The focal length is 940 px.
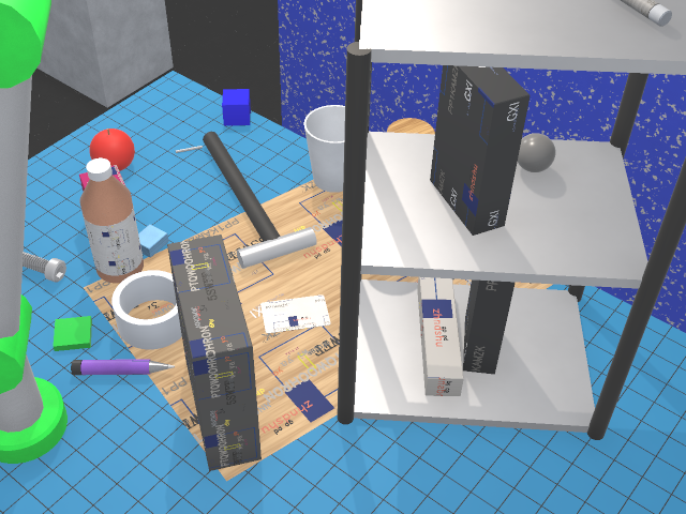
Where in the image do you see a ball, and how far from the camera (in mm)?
(536, 152), 1009 mm

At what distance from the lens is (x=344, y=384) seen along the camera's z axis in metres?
1.060

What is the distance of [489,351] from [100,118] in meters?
0.778

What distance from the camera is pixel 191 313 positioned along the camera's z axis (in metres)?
0.958

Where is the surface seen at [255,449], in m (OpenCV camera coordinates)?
(-0.099, 0.218, 1.059)

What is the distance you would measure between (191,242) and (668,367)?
61.5cm

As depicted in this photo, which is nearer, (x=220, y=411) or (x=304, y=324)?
(x=220, y=411)

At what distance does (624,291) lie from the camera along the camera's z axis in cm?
165.8

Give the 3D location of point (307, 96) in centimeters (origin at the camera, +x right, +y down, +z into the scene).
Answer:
(-7.3, -32.6, 190.1)

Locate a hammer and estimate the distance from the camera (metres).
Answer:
[255,213], 1.335 metres

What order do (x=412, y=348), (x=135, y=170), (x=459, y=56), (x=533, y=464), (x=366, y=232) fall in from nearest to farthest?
1. (x=459, y=56)
2. (x=366, y=232)
3. (x=533, y=464)
4. (x=412, y=348)
5. (x=135, y=170)

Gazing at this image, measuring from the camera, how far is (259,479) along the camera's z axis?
1060 millimetres

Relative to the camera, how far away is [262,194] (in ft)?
4.598

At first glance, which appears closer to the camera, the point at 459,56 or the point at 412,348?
the point at 459,56

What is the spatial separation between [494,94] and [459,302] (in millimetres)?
434

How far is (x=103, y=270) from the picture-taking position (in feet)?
4.115

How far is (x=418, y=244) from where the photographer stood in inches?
37.65

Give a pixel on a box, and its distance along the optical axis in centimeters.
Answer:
(440,337), 114.9 centimeters

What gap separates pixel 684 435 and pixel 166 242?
0.721m

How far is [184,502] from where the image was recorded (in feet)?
3.402
